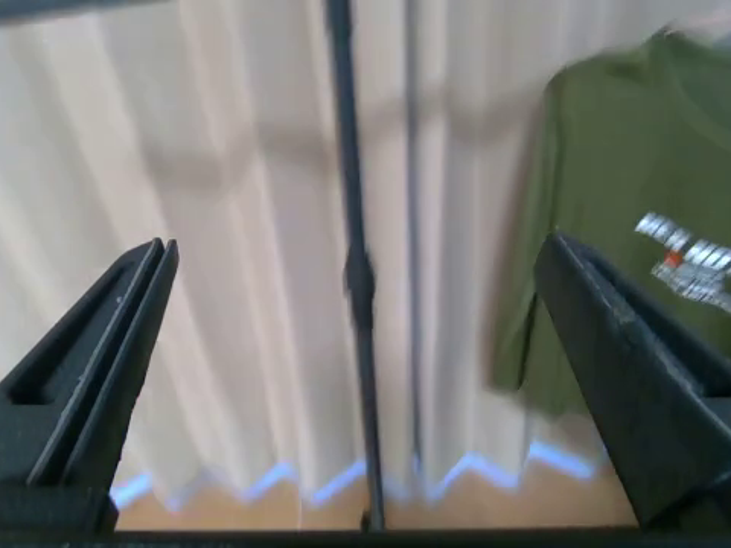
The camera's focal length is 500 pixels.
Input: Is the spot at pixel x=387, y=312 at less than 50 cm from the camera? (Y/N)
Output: N
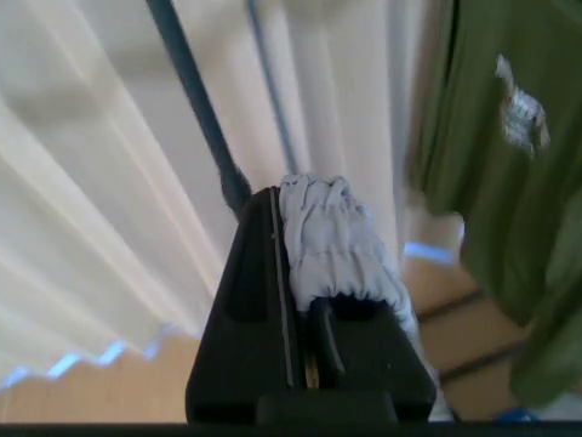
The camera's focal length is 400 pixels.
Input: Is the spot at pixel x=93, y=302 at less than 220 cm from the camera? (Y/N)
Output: Y
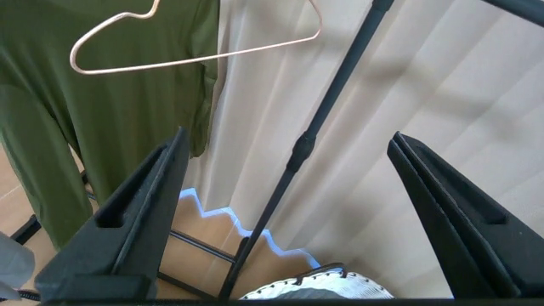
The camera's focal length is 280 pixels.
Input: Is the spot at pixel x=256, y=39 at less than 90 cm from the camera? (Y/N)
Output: Y
